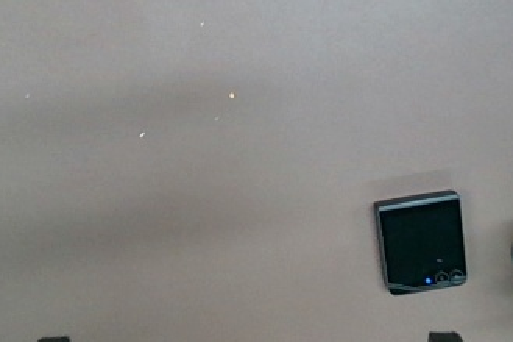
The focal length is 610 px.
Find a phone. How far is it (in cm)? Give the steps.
Position in the image: (420, 228)
Edges: (416, 196), (428, 289)
Size in the image = sqrt((428 - 416)**2 + (289 - 196)**2) = 94 px
Actual size ~ 8.4 cm
Depth = focal length * actual size / size in the image = 610 * 8.4 / 94 = 54.5 cm
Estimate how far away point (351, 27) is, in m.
0.495
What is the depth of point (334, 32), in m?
0.495
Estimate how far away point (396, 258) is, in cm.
51.9
